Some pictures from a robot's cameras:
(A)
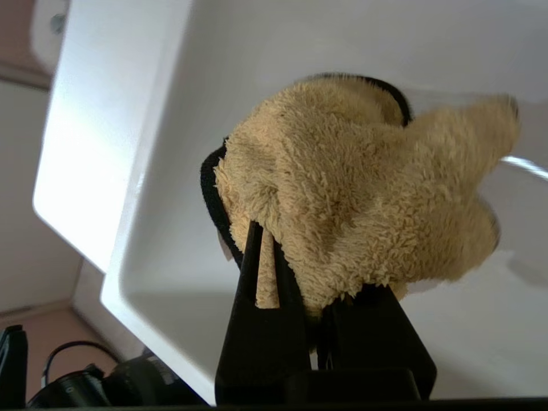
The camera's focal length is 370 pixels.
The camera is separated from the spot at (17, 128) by 134.5 centimeters.
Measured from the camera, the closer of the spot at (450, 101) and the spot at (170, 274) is the spot at (450, 101).
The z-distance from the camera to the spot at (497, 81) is 23.0 centimeters.
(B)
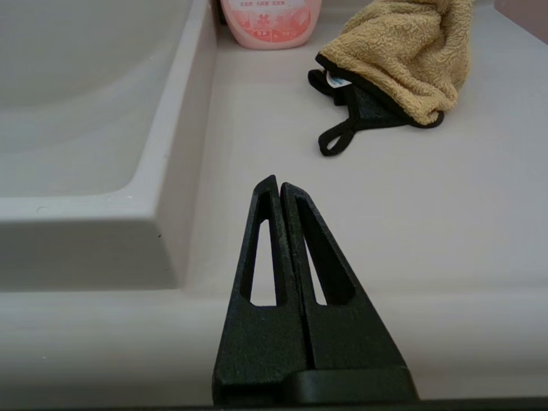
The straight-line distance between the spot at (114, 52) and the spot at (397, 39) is 28.3 centimeters.
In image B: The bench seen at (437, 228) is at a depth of 24.1 centimeters.
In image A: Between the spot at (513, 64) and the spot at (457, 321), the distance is 16.6 centimeters.
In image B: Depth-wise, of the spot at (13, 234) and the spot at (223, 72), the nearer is the spot at (13, 234).
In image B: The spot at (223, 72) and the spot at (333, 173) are 18.8 centimeters apart.
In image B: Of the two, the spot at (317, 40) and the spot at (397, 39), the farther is the spot at (317, 40).
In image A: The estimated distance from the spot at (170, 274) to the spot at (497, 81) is 26.5 centimeters.
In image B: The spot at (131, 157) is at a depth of 31.0 centimeters.
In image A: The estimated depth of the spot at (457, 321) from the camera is 24.2 centimeters.
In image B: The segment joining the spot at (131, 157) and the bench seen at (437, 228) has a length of 24.4 centimeters.
